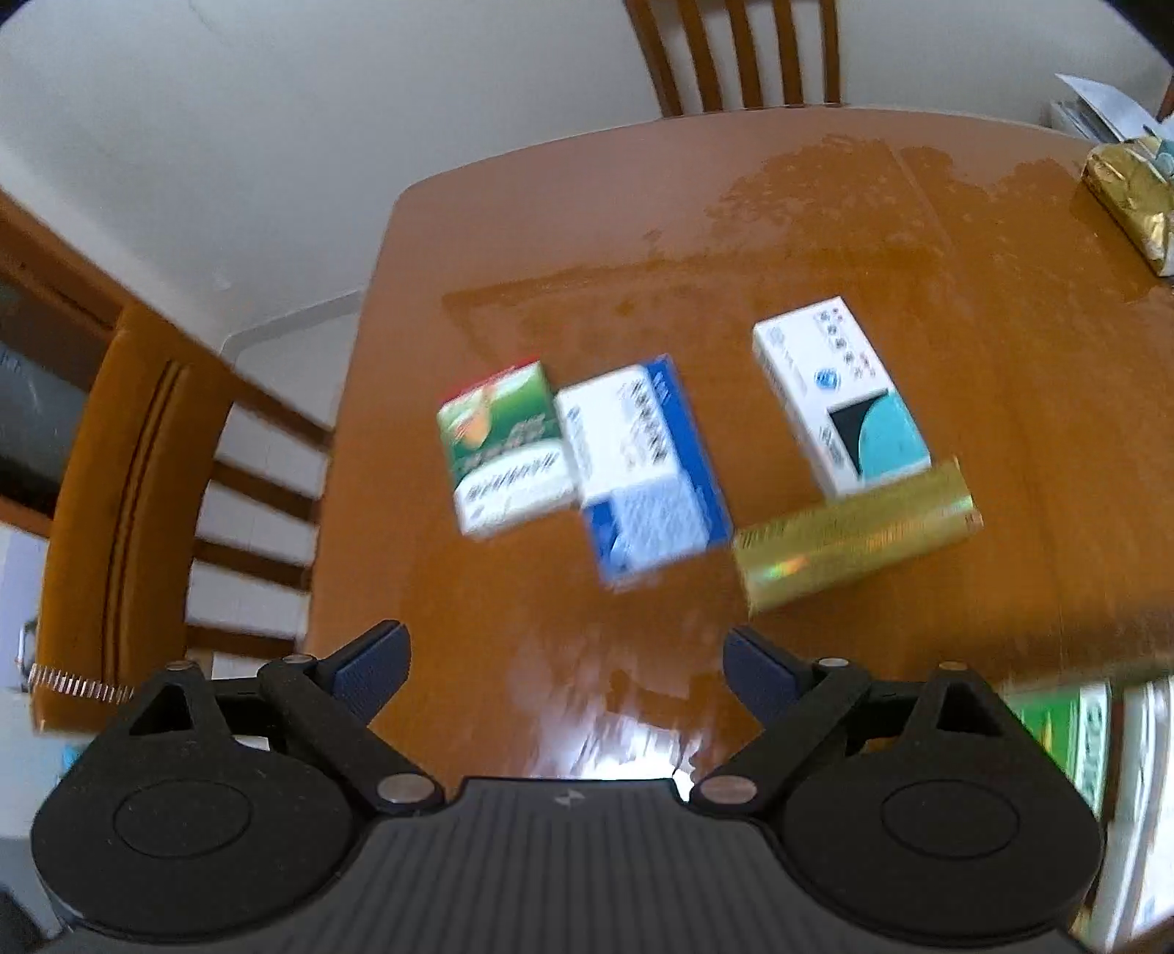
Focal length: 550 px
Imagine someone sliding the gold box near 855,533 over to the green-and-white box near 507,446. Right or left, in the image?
Left.
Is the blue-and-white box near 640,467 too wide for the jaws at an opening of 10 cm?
No.
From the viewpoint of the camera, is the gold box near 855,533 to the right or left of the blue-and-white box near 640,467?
Right.
